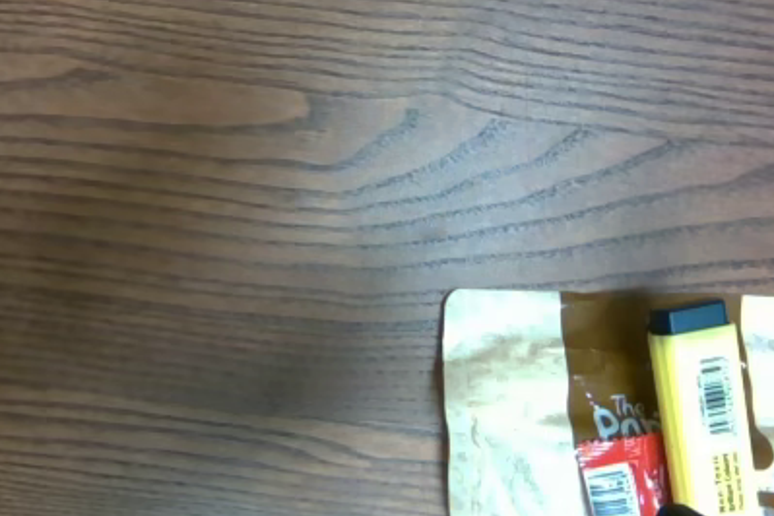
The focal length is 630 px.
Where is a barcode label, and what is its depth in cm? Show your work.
Position in the image: (714, 367)
Edges: (712, 357), (720, 433)
Size in pixels = sqrt((720 - 712)^2 + (433 - 357)^2) = 76 px
Real size: about 2.5 cm
Depth = focal length * real size / size in pixels = 630 * 2.5 / 76 = 20.7 cm
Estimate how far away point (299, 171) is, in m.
0.234
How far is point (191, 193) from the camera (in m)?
0.235
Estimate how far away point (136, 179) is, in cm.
23.5
